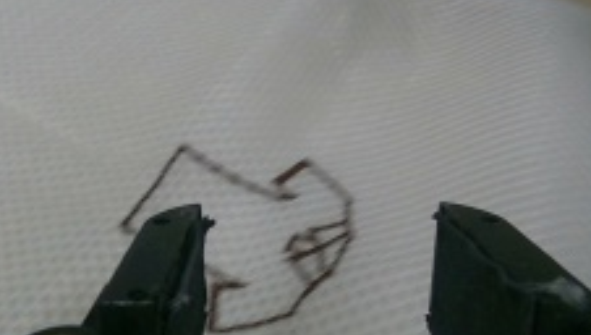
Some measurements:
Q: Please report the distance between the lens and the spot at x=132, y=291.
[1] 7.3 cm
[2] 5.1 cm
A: [1] 7.3 cm
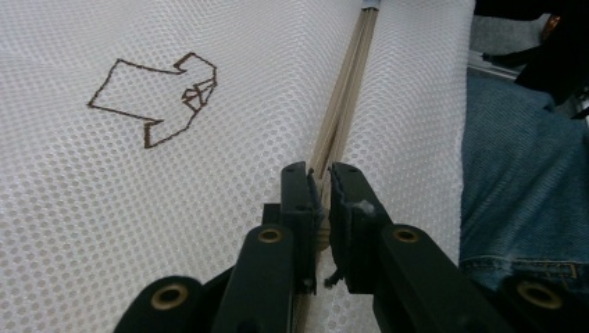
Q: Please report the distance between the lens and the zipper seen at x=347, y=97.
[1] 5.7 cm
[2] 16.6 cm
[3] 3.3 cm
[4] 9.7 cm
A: [2] 16.6 cm
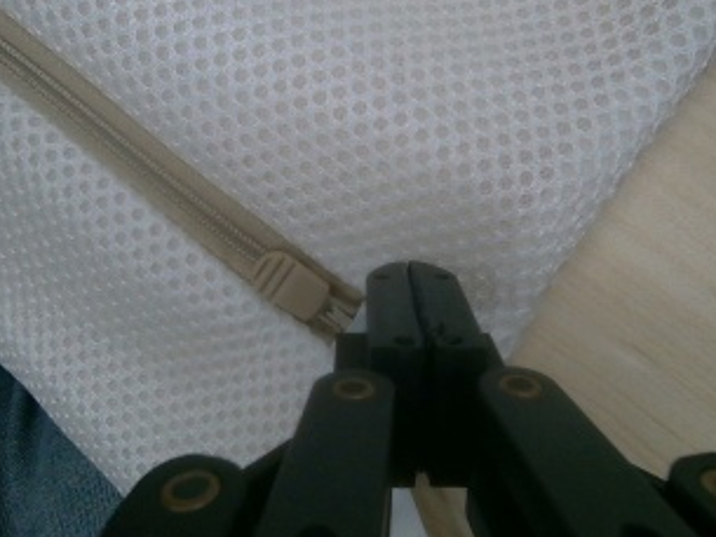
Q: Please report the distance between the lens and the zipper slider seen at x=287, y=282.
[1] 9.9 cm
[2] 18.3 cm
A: [1] 9.9 cm
